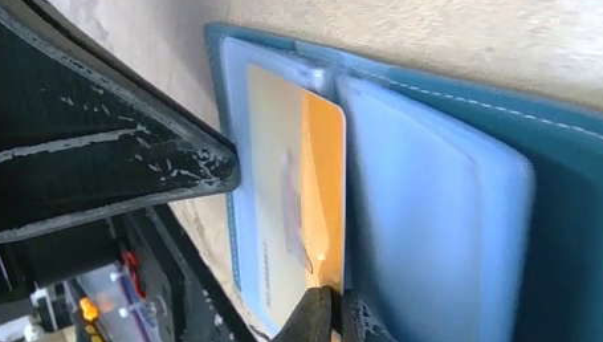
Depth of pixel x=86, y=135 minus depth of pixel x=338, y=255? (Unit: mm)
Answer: 30 mm
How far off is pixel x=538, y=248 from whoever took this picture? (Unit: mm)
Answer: 100 mm
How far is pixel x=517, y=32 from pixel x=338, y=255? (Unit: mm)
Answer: 69 mm
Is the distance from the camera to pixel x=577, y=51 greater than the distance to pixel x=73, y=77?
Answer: No
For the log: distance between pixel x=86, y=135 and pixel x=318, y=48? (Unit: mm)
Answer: 74 mm
